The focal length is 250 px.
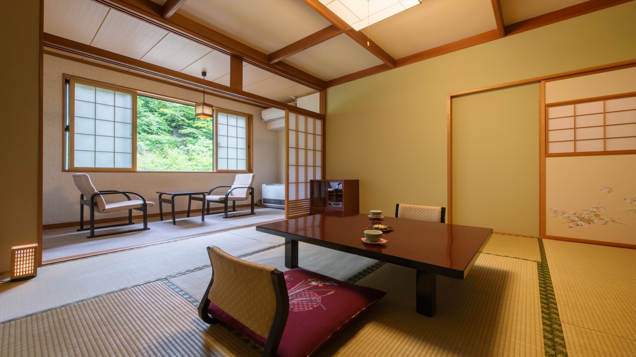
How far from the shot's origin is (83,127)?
4.15 m

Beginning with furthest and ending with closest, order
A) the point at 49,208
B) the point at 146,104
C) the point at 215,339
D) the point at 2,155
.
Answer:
the point at 146,104 → the point at 49,208 → the point at 2,155 → the point at 215,339

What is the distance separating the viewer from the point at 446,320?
53.2 inches

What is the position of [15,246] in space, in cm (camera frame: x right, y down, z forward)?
(-234, 52, 196)

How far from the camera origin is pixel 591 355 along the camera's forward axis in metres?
1.07

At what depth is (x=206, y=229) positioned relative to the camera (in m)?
3.80

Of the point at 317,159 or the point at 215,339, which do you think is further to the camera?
the point at 317,159

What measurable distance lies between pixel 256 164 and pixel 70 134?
11.7 feet

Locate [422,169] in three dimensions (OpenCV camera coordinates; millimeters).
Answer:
(1598, -137, 3883)

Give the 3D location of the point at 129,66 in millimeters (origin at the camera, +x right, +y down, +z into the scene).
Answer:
(-2137, -1271, 2865)

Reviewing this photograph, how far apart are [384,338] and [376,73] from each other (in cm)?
419

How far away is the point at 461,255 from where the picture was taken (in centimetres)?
124

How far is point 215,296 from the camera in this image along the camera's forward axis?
1.18 metres

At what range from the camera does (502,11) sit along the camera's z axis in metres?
2.95

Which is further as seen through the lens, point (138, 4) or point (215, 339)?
point (138, 4)

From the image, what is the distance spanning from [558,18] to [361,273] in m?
3.66

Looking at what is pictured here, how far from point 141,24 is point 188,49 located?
627 millimetres

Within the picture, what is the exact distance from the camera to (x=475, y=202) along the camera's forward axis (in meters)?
3.48

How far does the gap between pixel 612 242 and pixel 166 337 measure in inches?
160

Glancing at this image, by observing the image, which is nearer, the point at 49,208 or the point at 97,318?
the point at 97,318

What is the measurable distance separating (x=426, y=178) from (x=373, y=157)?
3.21 feet

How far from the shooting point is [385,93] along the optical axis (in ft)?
14.1

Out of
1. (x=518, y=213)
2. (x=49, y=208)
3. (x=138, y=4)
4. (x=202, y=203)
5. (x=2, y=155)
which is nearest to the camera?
(x=2, y=155)
